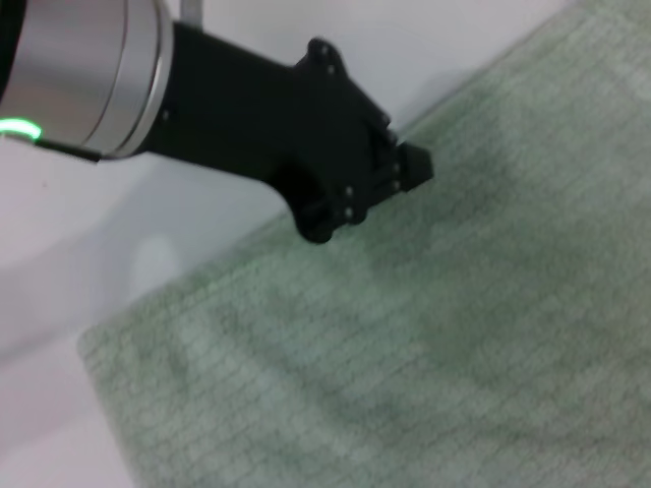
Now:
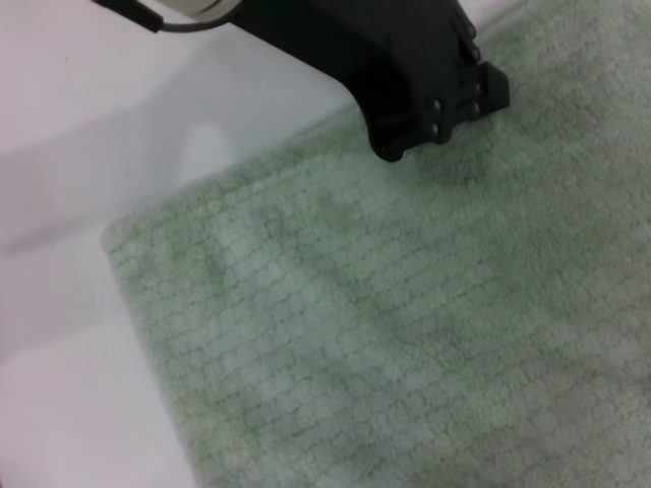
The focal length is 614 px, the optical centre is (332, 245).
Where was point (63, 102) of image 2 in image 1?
[41, 223]
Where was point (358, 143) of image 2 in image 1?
[300, 241]
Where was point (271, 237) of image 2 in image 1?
[226, 332]
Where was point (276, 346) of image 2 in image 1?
[234, 433]
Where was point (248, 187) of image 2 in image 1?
[205, 289]
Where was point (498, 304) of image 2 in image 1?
[429, 378]
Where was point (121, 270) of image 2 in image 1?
[94, 374]
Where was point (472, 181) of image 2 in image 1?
[399, 267]
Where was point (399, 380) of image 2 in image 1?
[346, 456]
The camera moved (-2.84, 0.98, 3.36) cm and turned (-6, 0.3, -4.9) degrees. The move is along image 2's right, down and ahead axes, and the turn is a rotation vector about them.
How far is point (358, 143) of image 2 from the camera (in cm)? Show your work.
Match in image 1: (300, 241)
Lens distortion: small
With the camera's turn undone = (300, 241) rotated by (6, -0.3, 4.9) degrees = (300, 174)
Parallax in x = 300 - 358 = -58 px
Pixels from centre = 300 - 332 = -32 px
Depth = (focal length * move right - pixels from centre * move ahead) / parallax = (614 * (-2.84) - (-32) * 3.36) / (-58) = (-1743.76 - (-107.52)) / (-58) = -1636.24 / (-58) = 28.2 cm
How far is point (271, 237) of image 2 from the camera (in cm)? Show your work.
Match in image 1: (226, 332)
Lens distortion: small
With the camera's turn undone = (226, 332) rotated by (6, -0.3, 4.9) degrees = (219, 258)
Parallax in x = 219 - 271 = -52 px
Pixels from centre = 219 - 332 = -113 px
Depth = (focal length * move right - pixels from centre * move ahead) / parallax = (614 * (-2.84) - (-113) * 3.36) / (-52) = (-1743.76 - (-379.68)) / (-52) = -1364.08 / (-52) = 26.2 cm
